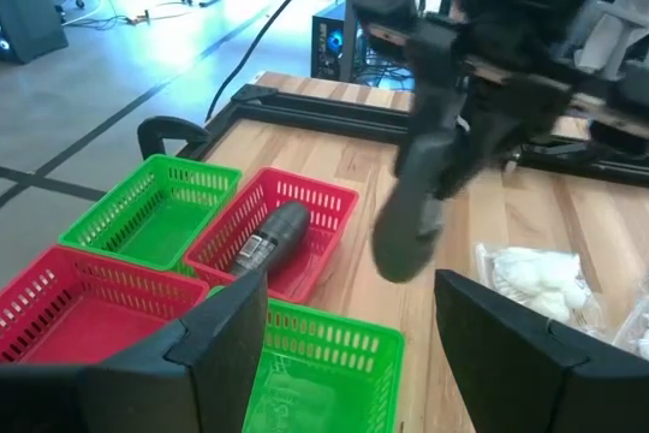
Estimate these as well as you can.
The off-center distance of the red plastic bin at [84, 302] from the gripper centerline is 22.8 cm to the left.
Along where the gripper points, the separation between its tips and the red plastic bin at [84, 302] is 21.0 cm.
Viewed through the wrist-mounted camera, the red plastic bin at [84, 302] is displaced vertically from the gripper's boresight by 13.7 cm down.
